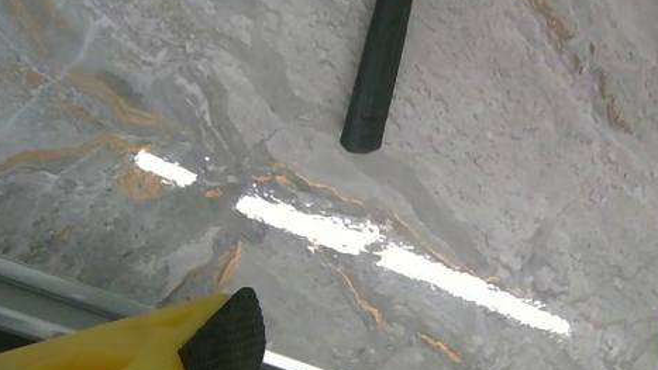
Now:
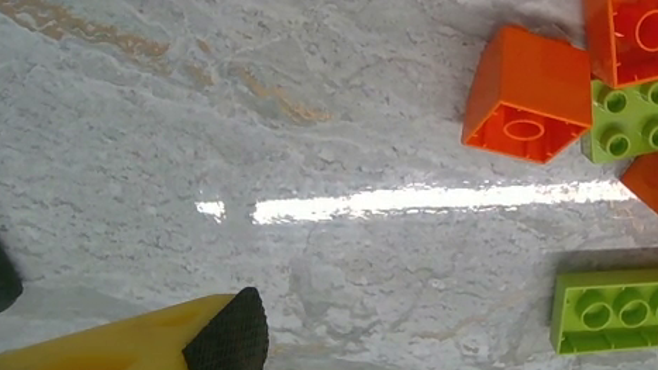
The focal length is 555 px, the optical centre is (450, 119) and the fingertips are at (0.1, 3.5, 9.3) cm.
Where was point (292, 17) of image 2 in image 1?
[649, 59]
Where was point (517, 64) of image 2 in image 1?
out of view
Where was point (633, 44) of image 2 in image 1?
out of view
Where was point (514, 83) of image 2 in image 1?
out of view
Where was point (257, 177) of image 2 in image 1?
[564, 148]
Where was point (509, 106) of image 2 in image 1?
out of view
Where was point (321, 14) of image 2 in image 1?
out of view
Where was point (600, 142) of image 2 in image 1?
out of view
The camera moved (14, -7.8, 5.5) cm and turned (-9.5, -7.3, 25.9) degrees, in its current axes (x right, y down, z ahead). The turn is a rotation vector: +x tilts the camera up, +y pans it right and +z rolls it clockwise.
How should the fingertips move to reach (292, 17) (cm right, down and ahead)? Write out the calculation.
Same point in image 1: (649, 59)
Lens distortion: small
With the camera's turn undone = (649, 59) rotated by (9.5, 7.3, -25.9) degrees = (669, -147)
Parallax in x = 669 - 292 = 377 px
Pixels from centre = 669 - 450 = 219 px
Depth = (focal length × move right - pixels from centre × move ahead) / parallax = (555 × 14 - 219 × 5.5) / 377 = (7770 - 1204.5) / 377 = 6565.5 / 377 = 17.4 cm
Right of the camera = (x - centre x) × depth / focal length = (292 - 450) × 17.4 / 555 = -5.0 cm
Down from the camera = (y - centre y) × depth / focal length = (17 - 119) × 17.4 / 555 = -3.2 cm
Offset = (right, down, depth) - fingertips = (-5.0, -3.2, 17.4) - (0.1, 3.5, 9.3) = (-5.1, -6.7, 8.1) cm
Is that point where the fingertips would close? no
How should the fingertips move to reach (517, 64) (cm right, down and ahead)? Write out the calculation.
Same point in image 1: out of view, so can't triangulate
Depth by eye ≈ 16.9 cm
Right of the camera = (x - centre x) × depth / focal length = (517 - 450) × 16.9 / 555 = 2.0 cm
Down from the camera = (y - centre y) × depth / focal length = (64 - 119) × 16.9 / 555 = -1.7 cm
Offset = (right, down, depth) - fingertips = (2.0, -1.7, 16.9) - (0.1, 3.5, 9.3) = (1.9, -5.2, 7.6) cm
Is that point where the fingertips would close? no
